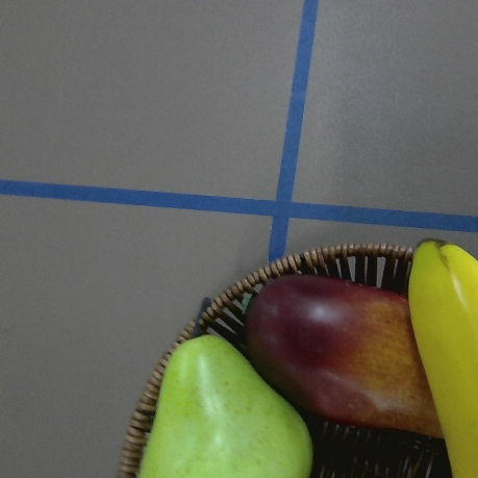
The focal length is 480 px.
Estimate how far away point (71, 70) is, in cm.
33.0
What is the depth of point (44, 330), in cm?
28.9
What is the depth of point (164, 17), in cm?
33.5
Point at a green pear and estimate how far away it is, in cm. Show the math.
Pixel: (228, 439)
Edges: (155, 417), (300, 417)
Size in pixels = 300 - 155 = 145 px
Physical size: about 6.4 cm
Distance = focal length * physical size / size in pixels = 480 * 6.4 / 145 = 21.2 cm
